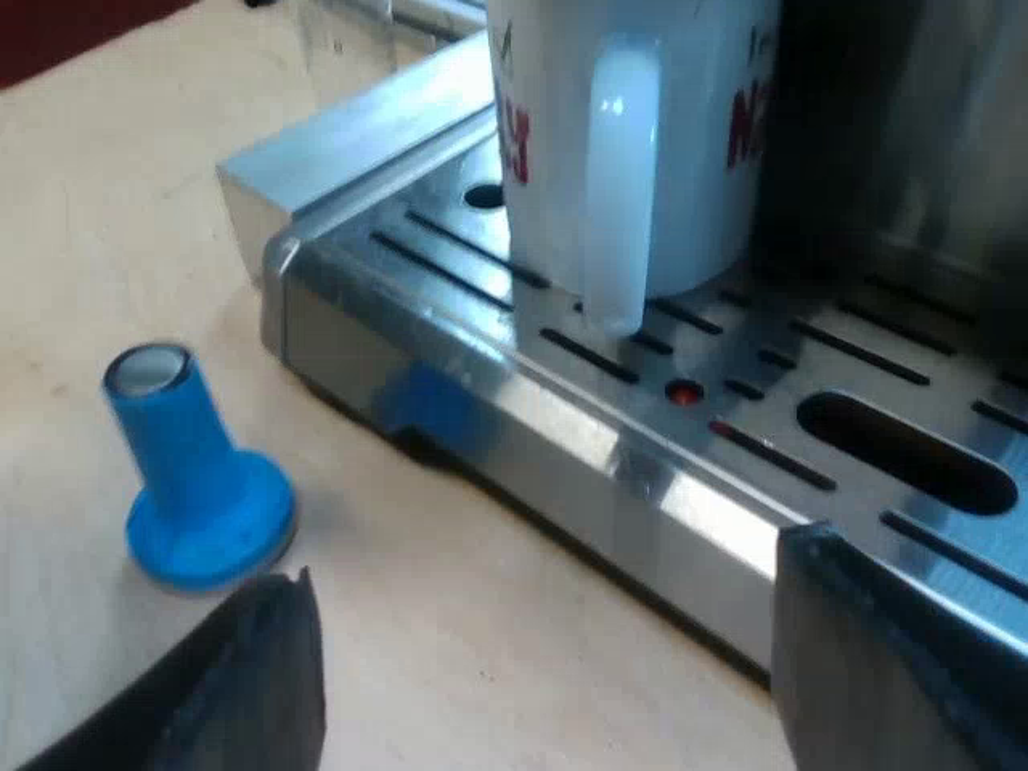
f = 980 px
If the blue tamper were moved halfway toward the handle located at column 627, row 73, would it then be right of the handle in the camera's view?
no
If the photo were rotated 180 degrees, would the blue tamper be to the left or right of the handle?
right
